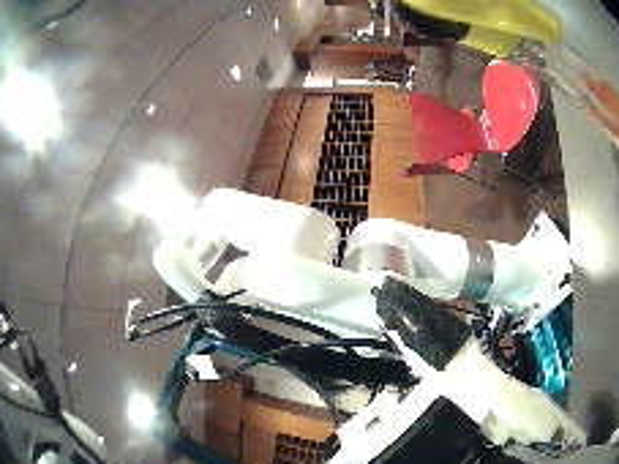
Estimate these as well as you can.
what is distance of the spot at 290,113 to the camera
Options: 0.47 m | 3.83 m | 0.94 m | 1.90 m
3.83 m
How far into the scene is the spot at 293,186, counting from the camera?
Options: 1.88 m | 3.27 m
3.27 m
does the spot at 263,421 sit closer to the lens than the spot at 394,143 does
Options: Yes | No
Yes
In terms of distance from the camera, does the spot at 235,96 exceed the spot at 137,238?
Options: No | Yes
Yes
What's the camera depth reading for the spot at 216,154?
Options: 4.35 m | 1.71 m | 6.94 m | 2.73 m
2.73 m
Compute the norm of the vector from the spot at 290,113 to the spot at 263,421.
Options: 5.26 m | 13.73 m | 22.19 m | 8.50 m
5.26 m
